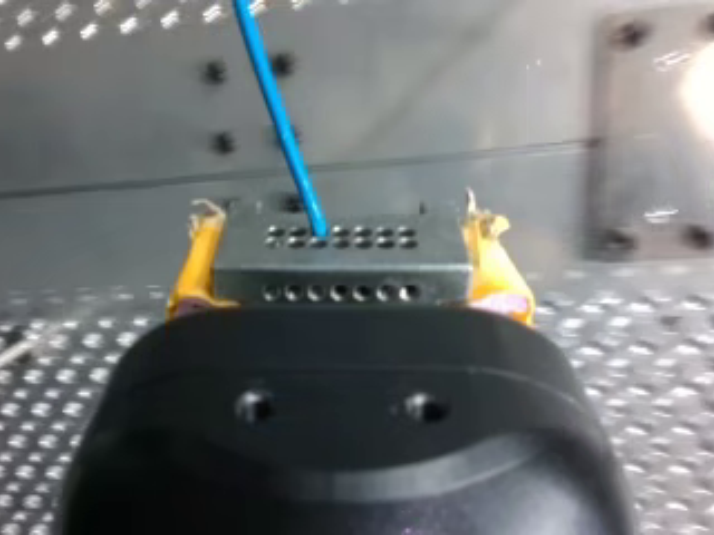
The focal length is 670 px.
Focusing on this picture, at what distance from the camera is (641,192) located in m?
0.283

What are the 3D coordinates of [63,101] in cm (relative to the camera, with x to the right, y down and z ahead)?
(-14.0, -7.9, 31.4)

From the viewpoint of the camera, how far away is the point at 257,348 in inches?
3.36

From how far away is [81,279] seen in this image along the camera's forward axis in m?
0.340

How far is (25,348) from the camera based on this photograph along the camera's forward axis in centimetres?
34.8

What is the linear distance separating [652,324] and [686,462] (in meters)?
0.071

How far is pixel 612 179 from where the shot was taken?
28.4 cm

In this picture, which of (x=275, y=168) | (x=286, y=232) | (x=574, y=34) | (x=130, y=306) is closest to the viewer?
(x=286, y=232)

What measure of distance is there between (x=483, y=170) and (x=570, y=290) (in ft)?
0.218

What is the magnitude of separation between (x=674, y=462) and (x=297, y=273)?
0.890 ft

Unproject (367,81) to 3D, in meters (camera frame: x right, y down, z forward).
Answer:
(0.004, -0.080, 0.290)

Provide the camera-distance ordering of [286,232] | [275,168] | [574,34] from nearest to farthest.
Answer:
[286,232] → [574,34] → [275,168]

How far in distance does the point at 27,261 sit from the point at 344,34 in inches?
7.89

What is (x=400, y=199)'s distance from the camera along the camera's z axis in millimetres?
303

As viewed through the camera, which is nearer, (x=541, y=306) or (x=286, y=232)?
(x=286, y=232)

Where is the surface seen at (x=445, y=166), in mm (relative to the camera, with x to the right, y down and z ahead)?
(38, -44, 295)

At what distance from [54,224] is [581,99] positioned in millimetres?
255

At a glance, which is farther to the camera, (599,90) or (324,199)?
(324,199)

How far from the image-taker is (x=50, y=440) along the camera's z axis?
37.1 centimetres

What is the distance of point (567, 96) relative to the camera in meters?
0.280

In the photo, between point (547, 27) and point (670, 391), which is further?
point (670, 391)

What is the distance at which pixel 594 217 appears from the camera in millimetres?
290

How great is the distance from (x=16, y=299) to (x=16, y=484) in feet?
0.387
